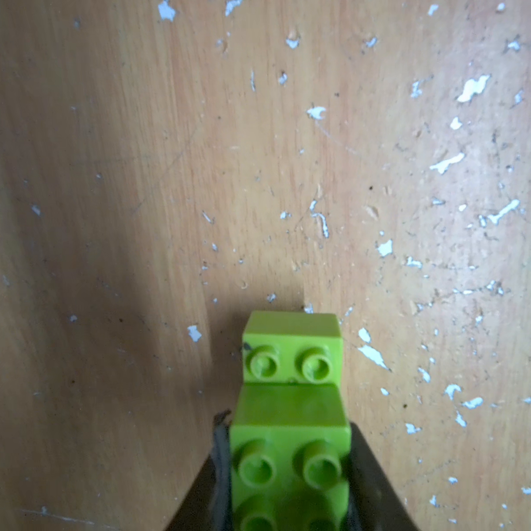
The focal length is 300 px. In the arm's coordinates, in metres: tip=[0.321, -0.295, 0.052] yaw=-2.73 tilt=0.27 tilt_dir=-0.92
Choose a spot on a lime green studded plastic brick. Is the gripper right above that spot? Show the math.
Lime green studded plastic brick: at (290, 428)
Where the gripper would land: (285, 438)
Error right in the image ~ 0.003 m
Error up in the image ~ 0.018 m
Image right, in the arm's axes = (cos(yaw), sin(yaw)) = (cos(-2.73), sin(-2.73)) = (-0.916, -0.400)
Image up, in the arm's axes = (-sin(yaw), cos(yaw)) = (0.400, -0.916)
Move = error right * image right + error up * image up = 0.003 * (-0.916, -0.400) + 0.018 * (0.400, -0.916) = (0.004, -0.018) m
New position = tip + move = (0.321, -0.295) + (0.004, -0.018) = (0.325, -0.313) m
Length of the move = sqrt(0.004**2 + (-0.018)**2) = 0.018 m
Lined up (within 0.02 m)? 0.018 < 0.02, so yes
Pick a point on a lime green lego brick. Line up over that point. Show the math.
Lime green lego brick: at (290, 341)
Where the gripper would land: (285, 438)
Error right in the image ~ 0.002 m
Error up in the image ~ 0.031 m
Image right, in the arm's axes = (cos(yaw), sin(yaw)) = (cos(-2.73), sin(-2.73)) = (-0.916, -0.400)
Image up, in the arm's axes = (-sin(yaw), cos(yaw)) = (0.400, -0.916)
Move = error right * image right + error up * image up = 0.002 * (-0.916, -0.400) + 0.031 * (0.400, -0.916) = (0.011, -0.029) m
New position = tip + move = (0.321, -0.295) + (0.011, -0.029) = (0.332, -0.324) m
Length of the move = sqrt(0.011**2 + (-0.029)**2) = 0.031 m
Lined up before moving (within 0.02 m)? 0.031 >= 0.02, so no
